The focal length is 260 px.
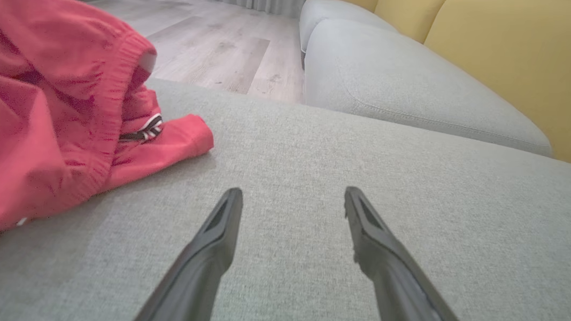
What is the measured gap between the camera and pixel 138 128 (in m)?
0.213

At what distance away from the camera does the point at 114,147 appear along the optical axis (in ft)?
0.614

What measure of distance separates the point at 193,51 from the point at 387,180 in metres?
1.661

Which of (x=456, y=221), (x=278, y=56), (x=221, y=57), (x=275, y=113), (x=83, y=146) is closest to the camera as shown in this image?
(x=83, y=146)

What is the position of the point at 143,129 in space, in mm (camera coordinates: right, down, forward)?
(-115, -25, 215)

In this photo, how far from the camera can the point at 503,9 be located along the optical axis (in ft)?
2.971

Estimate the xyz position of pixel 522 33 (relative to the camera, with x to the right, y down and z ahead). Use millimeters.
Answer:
(759, -408, 804)

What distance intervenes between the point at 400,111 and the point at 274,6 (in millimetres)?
3256

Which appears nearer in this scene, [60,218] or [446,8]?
[60,218]

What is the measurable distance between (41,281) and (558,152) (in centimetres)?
96.1

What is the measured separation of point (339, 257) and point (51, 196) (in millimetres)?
170

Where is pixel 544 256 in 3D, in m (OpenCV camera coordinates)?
(0.215, 0.079, 0.199)

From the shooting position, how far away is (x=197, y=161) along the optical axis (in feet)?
0.734

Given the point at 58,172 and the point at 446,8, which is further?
the point at 446,8

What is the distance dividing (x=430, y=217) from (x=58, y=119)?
285mm

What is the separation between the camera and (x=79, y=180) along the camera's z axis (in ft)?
0.497

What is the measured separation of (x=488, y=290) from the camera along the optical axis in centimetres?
16.7

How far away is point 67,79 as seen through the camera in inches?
6.53

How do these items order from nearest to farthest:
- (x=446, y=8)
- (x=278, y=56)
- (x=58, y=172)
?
(x=58, y=172), (x=446, y=8), (x=278, y=56)

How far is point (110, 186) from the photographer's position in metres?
0.182

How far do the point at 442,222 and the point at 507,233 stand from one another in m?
0.064

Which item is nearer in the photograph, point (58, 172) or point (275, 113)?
point (58, 172)

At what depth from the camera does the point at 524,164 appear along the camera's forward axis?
34.3 centimetres
